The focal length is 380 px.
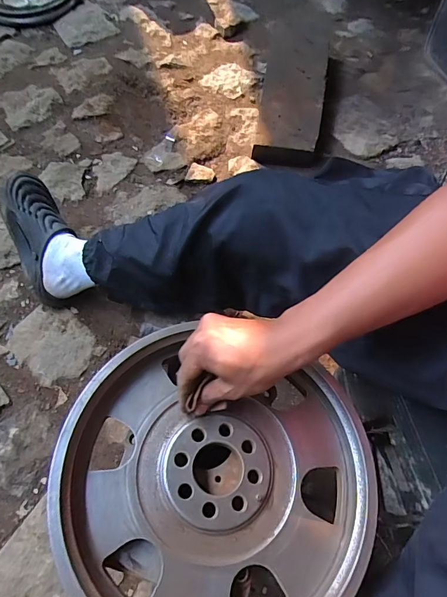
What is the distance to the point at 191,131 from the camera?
0.994 m

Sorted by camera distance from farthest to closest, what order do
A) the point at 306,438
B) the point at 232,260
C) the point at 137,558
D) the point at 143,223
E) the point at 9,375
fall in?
the point at 9,375
the point at 143,223
the point at 232,260
the point at 306,438
the point at 137,558

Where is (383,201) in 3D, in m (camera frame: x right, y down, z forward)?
(0.186, -0.112, 0.437)

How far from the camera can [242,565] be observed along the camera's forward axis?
1.163 ft

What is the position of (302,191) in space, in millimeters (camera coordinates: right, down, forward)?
(96, -129, 457)

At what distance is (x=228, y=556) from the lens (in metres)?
0.356

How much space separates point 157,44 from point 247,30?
0.953 ft

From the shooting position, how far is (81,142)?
97.7 centimetres

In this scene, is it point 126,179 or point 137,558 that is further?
point 126,179

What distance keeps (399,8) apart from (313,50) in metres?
0.528

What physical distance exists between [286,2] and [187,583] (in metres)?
1.547

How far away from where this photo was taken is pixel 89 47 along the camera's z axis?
1.143 metres

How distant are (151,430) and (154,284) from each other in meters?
0.270

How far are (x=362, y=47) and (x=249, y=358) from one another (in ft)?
4.021

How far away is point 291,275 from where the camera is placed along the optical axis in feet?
1.555

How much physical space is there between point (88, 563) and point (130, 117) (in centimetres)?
100.9

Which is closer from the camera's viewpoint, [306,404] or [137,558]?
[137,558]

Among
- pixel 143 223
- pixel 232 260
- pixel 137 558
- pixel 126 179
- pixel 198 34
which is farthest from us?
pixel 198 34

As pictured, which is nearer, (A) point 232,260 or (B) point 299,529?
(B) point 299,529

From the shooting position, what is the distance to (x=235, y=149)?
98.3 cm

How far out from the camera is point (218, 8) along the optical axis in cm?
123.5

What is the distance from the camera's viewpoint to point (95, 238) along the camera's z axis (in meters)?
0.670

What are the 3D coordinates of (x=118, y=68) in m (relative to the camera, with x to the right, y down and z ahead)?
(-0.307, -0.671, 1.114)
